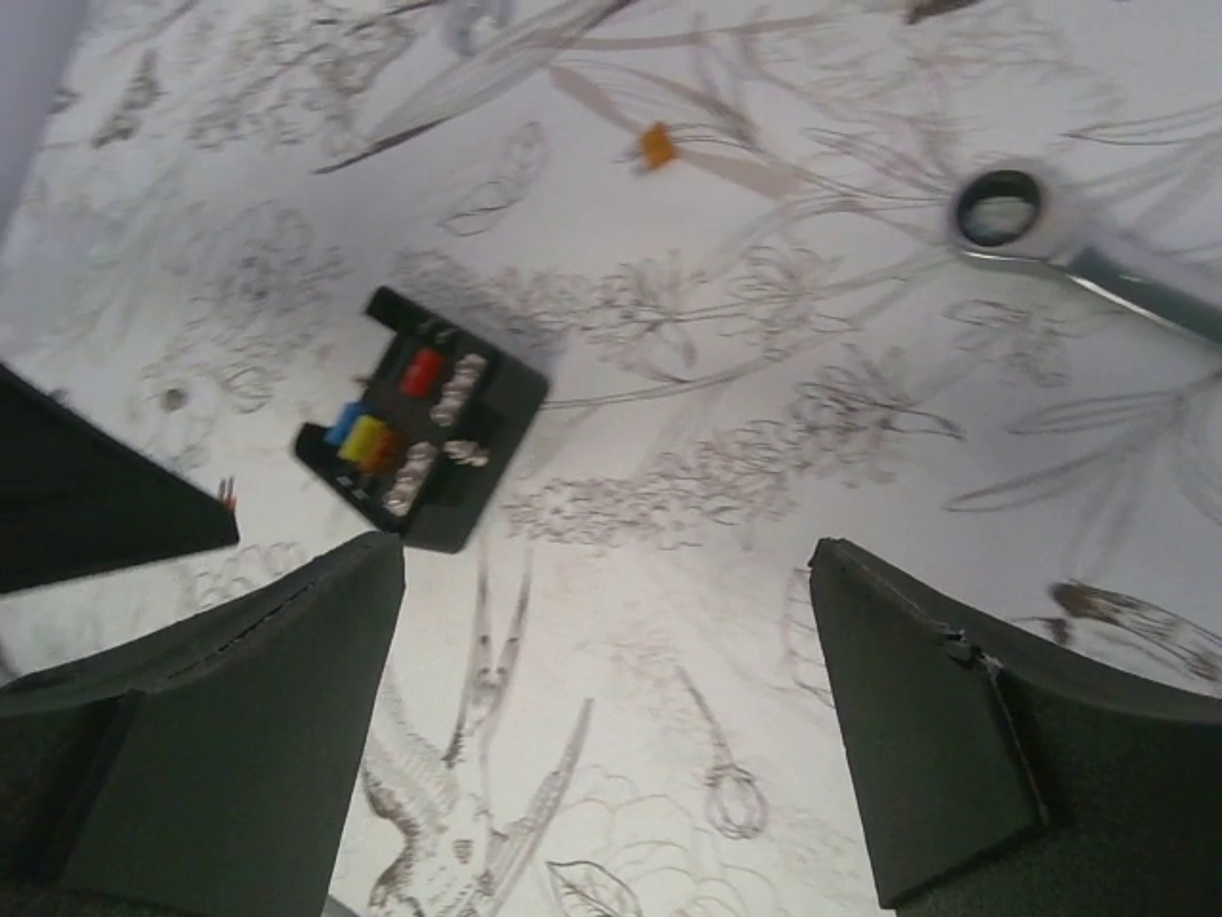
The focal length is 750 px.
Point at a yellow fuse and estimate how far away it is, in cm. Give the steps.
Pixel: (367, 428)
Endpoints: (346, 459), (374, 418)
Apparent size = √((374 − 346)² + (459 − 418)²) = 50 px
Real size ≈ 2.1 cm
Distance from the camera = focal length × real size ÷ apparent size = 750 × 2.1 ÷ 50 = 31.5 cm
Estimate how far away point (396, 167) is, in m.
0.392
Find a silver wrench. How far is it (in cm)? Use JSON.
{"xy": [1016, 218], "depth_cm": 23.1}
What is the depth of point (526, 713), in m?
0.280
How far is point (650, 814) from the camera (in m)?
0.248
